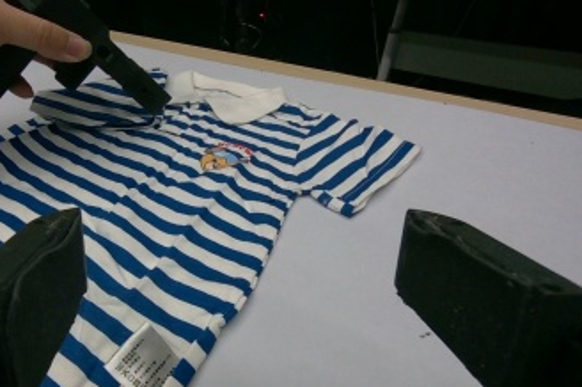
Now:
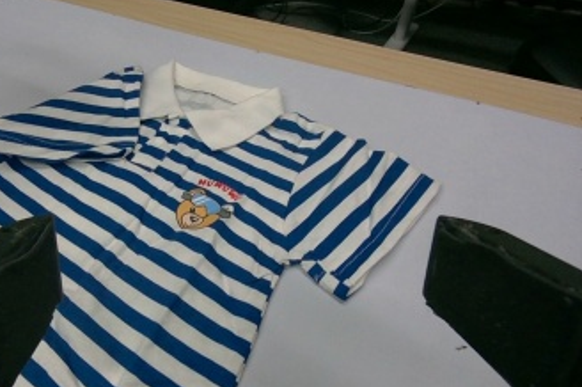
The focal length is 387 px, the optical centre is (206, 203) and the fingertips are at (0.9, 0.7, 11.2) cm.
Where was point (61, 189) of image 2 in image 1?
[95, 146]
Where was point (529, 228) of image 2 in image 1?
[497, 176]
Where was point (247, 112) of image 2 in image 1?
[257, 101]
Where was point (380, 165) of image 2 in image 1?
[370, 135]
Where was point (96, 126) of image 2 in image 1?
[127, 106]
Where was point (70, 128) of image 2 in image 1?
[105, 104]
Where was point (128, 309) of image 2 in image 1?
[161, 220]
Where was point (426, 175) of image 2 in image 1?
[409, 141]
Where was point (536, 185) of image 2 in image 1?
[499, 151]
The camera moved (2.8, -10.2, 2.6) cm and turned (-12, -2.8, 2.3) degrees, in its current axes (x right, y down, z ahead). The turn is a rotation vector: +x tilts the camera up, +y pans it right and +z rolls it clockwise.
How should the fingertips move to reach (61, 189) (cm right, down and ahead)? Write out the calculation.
Match in image 1: (95, 146)
Lens distortion: small
Corrected for the turn = (95, 146) rotated by (12, 2.8, -2.3) degrees = (106, 65)
Shift in y = 65 − 189 = -124 px
Pixels from centre = 65 − 203 = -138 px
Depth = (focal length × move down − pixels from centre × move ahead) / shift = (387 × (-10.2) − (-138) × 2.6) / (-124) = (-3947.4 − (-358.8)) / (-124) = -3588.6 / (-124) = 28.9 cm
Right of the camera = (x − centre x) × depth / focal length = (61 − 206) × 28.9 / 387 = -10.8 cm
Down from the camera = (y − centre y) × depth / focal length = (189 − 203) × 28.9 / 387 = -1.0 cm
From the fingertips = (right, down, depth) − fingertips = (-10.8, -1.0, 28.9) − (0.9, 0.7, 11.2) = (-11.7, -1.7, 17.7) cm
Between the fingers? no
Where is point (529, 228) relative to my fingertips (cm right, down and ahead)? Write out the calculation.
Match in image 1: (497, 176)
Lens distortion: small
Corrected for the turn = (497, 176) rotated by (12, 2.8, -2.3) degrees = (538, 76)
Shift in y = 76 − 228 = -152 px
Pixels from centre = 76 − 203 = -127 px
Depth = (focal length × move down − pixels from centre × move ahead) / shift = (387 × (-10.2) − (-127) × 2.6) / (-152) = (-3947.4 − (-330.2)) / (-152) = -3617.2 / (-152) = 23.8 cm
Right of the camera ≈ 20.1 cm
Down from the camera ≈ 1.5 cm
From the fingertips = (right, down, depth) − fingertips = (20.1, 1.5, 23.8) − (0.9, 0.7, 11.2) = (19.2, 0.8, 12.6) cm
Between the fingers? no
